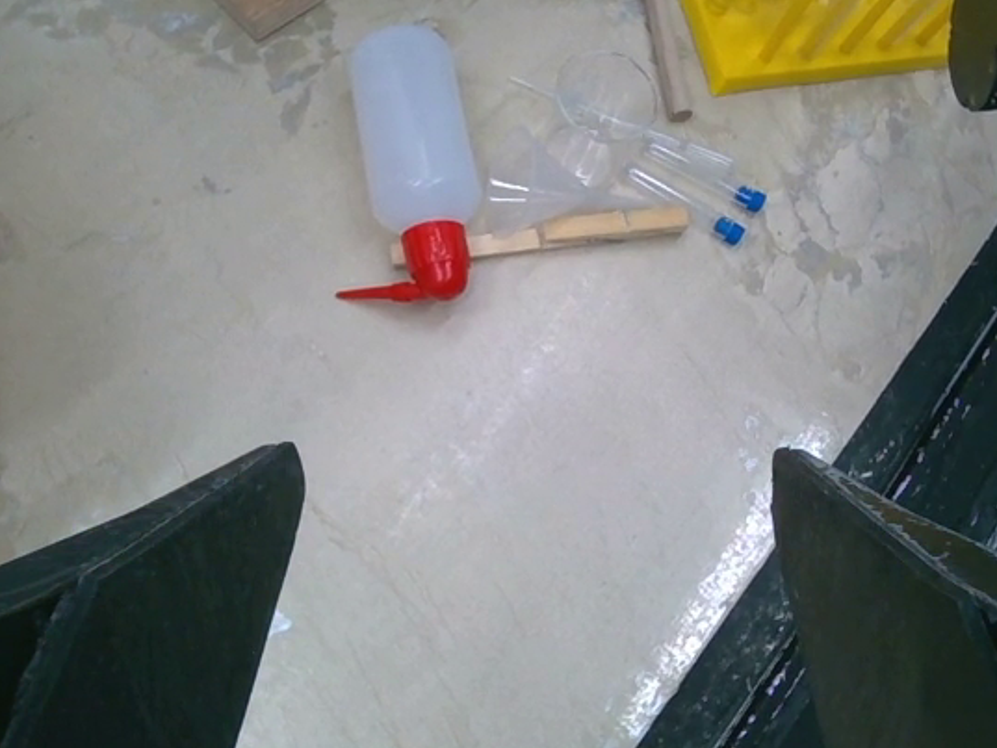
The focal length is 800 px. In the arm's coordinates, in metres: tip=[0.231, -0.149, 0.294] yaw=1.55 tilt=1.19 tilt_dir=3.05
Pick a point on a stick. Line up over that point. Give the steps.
Stick: at (574, 227)
Where the gripper would land: (454, 559)
Gap right in the picture ≈ 0.058 m
Gap up in the picture ≈ 0.186 m
Picture right, in the arm's axes = (cos(yaw), sin(yaw)) = (cos(1.55), sin(1.55)) = (0.021, 1.000)
Picture up, in the arm's axes = (-sin(yaw), cos(yaw)) = (-1.000, 0.021)
Move = gap right × picture right + gap up × picture up = 0.058 × (0.021, 1.000) + 0.186 × (-1.000, 0.021) = (-0.185, 0.062) m
Goal = tip + move = (0.231, -0.149) + (-0.185, 0.062) = (0.046, -0.087) m
Length of the move = √((-0.185)² + 0.062²) = 0.195 m
Lined up before the move (within 0.02 m)? 0.195 ≥ 0.02, so no
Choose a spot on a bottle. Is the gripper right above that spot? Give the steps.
Bottle: at (413, 132)
Where the gripper would land: (454, 559)
Gap right in the picture ≈ -0.036 m
Gap up in the picture ≈ 0.211 m
Picture right, in the arm's axes = (cos(yaw), sin(yaw)) = (cos(1.55), sin(1.55)) = (0.021, 1.000)
Picture up, in the arm's axes = (-sin(yaw), cos(yaw)) = (-1.000, 0.021)
Move = gap right × picture right + gap up × picture up = -0.036 × (0.021, 1.000) + 0.211 × (-1.000, 0.021) = (-0.212, -0.032) m
Goal = tip + move = (0.231, -0.149) + (-0.212, -0.032) = (0.019, -0.181) m
Length of the move = √((-0.212)² + (-0.032)²) = 0.214 m
Lined up (within 0.02 m)? 0.214 ≥ 0.02, so no
